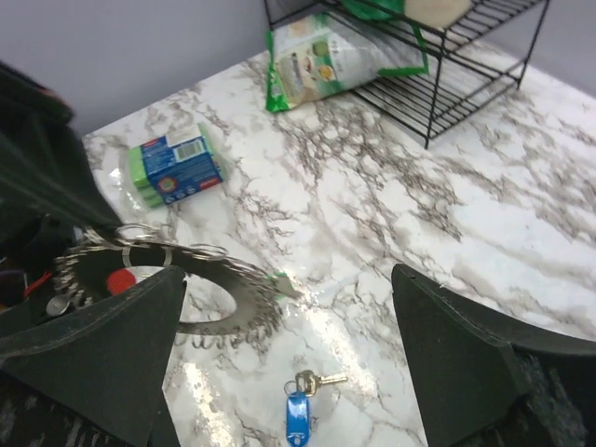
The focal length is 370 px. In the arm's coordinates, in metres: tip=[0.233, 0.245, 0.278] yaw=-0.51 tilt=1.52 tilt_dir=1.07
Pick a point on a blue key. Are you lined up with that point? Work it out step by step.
Blue key: pixel (299, 407)
Where the gripper would land, going straight down: (327, 404)
Error right in the picture ≈ -0.027 m
Error up in the picture ≈ -0.003 m
Picture right, in the arm's axes = (cos(yaw), sin(yaw)) = (cos(-0.51), sin(-0.51)) = (0.873, -0.488)
Picture up, in the arm's axes = (-sin(yaw), cos(yaw)) = (0.488, 0.873)
Move = error right * picture right + error up * picture up = -0.027 * (0.873, -0.488) + (-0.003) * (0.488, 0.873) = (-0.025, 0.011) m
Target = tip + move = (0.233, 0.245) + (-0.025, 0.011) = (0.208, 0.256) m
Distance to move = sqrt((-0.025)^2 + 0.011^2) = 0.027 m
Lined up (within 0.02 m)? 0.027 >= 0.02, so no
